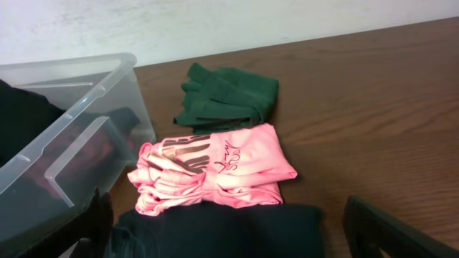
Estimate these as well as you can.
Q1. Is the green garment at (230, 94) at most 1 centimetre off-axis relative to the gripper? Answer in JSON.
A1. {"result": false}

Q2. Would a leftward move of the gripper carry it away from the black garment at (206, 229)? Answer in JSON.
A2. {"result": false}

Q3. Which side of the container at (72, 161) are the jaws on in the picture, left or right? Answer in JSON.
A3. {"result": "right"}

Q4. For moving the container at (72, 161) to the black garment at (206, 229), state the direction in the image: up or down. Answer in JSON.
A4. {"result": "down"}

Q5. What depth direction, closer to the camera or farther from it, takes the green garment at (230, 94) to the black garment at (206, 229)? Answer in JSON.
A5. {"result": "closer"}

